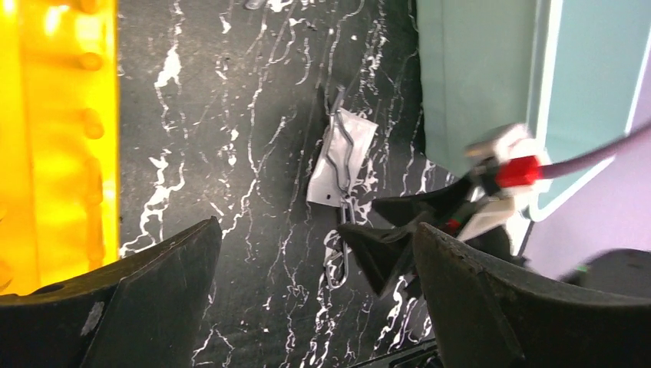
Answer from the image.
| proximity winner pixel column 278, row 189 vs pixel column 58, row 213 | Pixel column 58, row 213. |
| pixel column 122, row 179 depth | 24.1 centimetres. |
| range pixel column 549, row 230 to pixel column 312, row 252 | 58.3 centimetres. |
